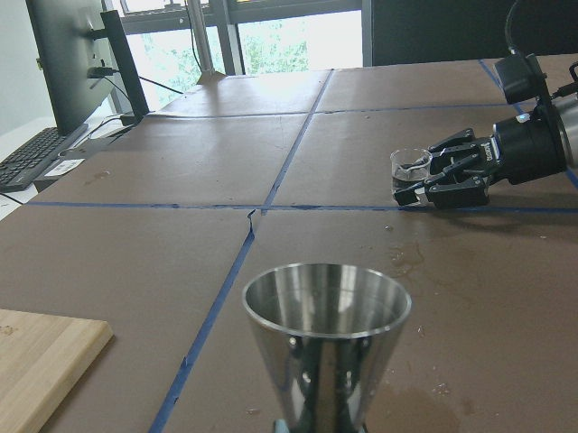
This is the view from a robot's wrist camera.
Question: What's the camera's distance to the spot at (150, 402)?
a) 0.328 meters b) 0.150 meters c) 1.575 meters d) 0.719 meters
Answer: a) 0.328 meters

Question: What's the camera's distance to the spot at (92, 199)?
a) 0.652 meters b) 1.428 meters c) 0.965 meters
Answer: a) 0.652 meters

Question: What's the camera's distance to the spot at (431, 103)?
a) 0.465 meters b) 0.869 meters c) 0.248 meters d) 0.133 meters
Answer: b) 0.869 meters

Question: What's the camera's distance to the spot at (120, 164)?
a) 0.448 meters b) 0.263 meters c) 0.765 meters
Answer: c) 0.765 meters

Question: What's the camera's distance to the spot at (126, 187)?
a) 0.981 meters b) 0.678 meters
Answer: b) 0.678 meters

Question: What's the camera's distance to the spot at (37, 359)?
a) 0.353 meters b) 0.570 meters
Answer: a) 0.353 meters

